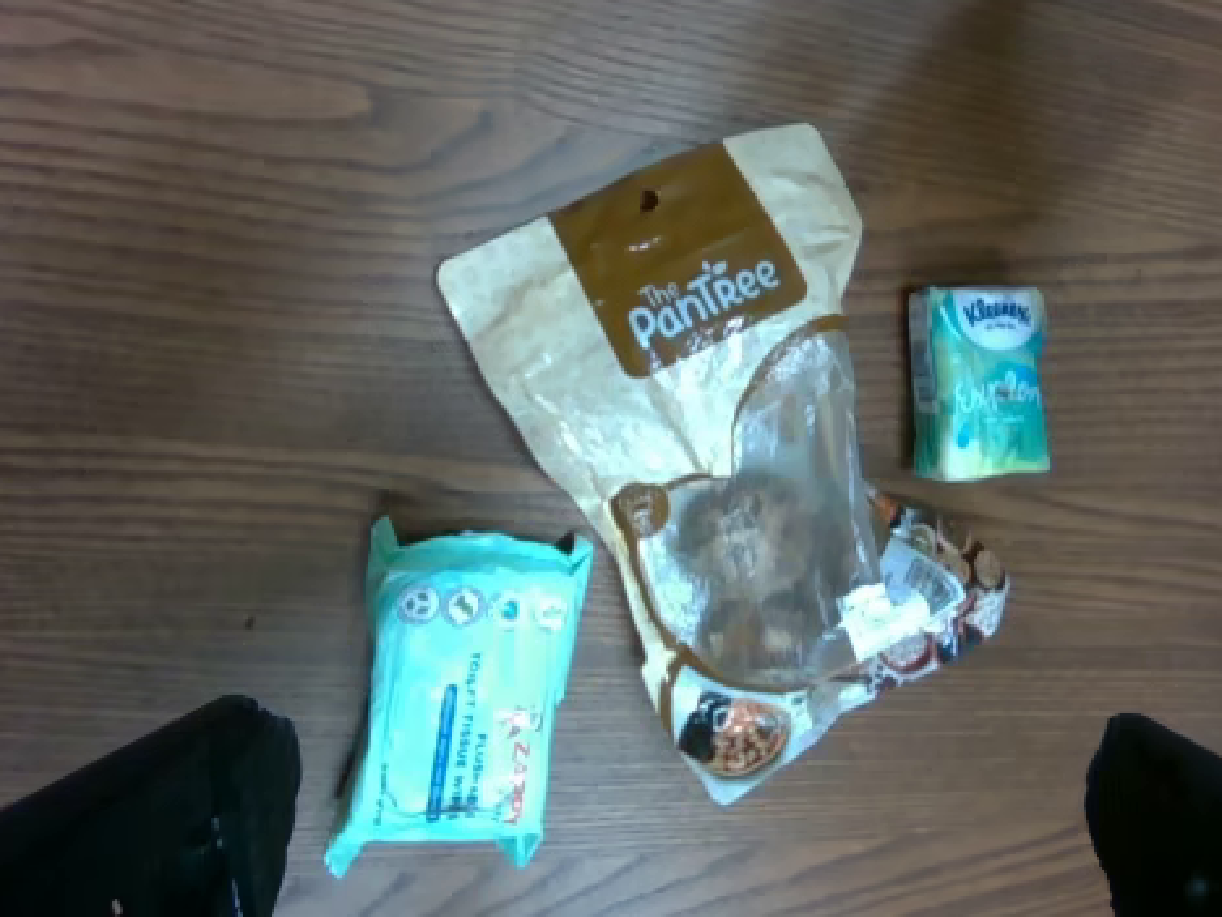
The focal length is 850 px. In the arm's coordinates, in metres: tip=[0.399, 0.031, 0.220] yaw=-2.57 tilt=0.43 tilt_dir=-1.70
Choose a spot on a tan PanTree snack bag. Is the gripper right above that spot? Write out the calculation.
Tan PanTree snack bag: pixel (643, 306)
Spot straight below the gripper: (506, 460)
Error right in the picture: about 0.043 m
Error up in the picture: about 0.056 m
Picture right, in the arm's axes = (cos(yaw), sin(yaw)) = (cos(-2.57), sin(-2.57)) = (-0.841, -0.541)
Picture up, in the arm's axes = (-sin(yaw), cos(yaw)) = (0.541, -0.841)
Move = error right * picture right + error up * picture up = 0.043 * (-0.841, -0.541) + 0.056 * (0.541, -0.841) = (-0.006, -0.070) m
New position = tip + move = (0.399, 0.031) + (-0.006, -0.070) = (0.393, -0.039) m
Length of the move = sqrt((-0.006)^2 + (-0.070)^2) = 0.070 m
Lined up (within 0.02 m)? 0.070 >= 0.02, so no
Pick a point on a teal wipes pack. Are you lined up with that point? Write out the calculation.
Teal wipes pack: pixel (476, 594)
Spot straight below the gripper: (506, 460)
Error right in the picture: about -0.014 m
Error up in the picture: about -0.043 m
Picture right, in the arm's axes = (cos(yaw), sin(yaw)) = (cos(-2.57), sin(-2.57)) = (-0.841, -0.541)
Picture up, in the arm's axes = (-sin(yaw), cos(yaw)) = (0.541, -0.841)
Move = error right * picture right + error up * picture up = -0.014 * (-0.841, -0.541) + (-0.043) * (0.541, -0.841) = (-0.011, 0.044) m
New position = tip + move = (0.399, 0.031) + (-0.011, 0.044) = (0.388, 0.075) m
Length of the move = sqrt((-0.011)^2 + 0.044^2) = 0.045 m
Lined up (within 0.02 m)? 0.045 >= 0.02, so no
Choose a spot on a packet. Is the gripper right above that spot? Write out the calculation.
Packet: pixel (975, 325)
Spot straight below the gripper: (506, 460)
Error right in the picture: about 0.173 m
Error up in the picture: about 0.052 m
Picture right, in the arm's axes = (cos(yaw), sin(yaw)) = (cos(-2.57), sin(-2.57)) = (-0.841, -0.541)
Picture up, in the arm's axes = (-sin(yaw), cos(yaw)) = (0.541, -0.841)
Move = error right * picture right + error up * picture up = 0.173 * (-0.841, -0.541) + 0.052 * (0.541, -0.841) = (-0.117, -0.137) m
New position = tip + move = (0.399, 0.031) + (-0.117, -0.137) = (0.282, -0.106) m
Length of the move = sqrt((-0.117)^2 + (-0.137)^2) = 0.180 m
Lined up (within 0.02 m)? 0.180 >= 0.02, so no
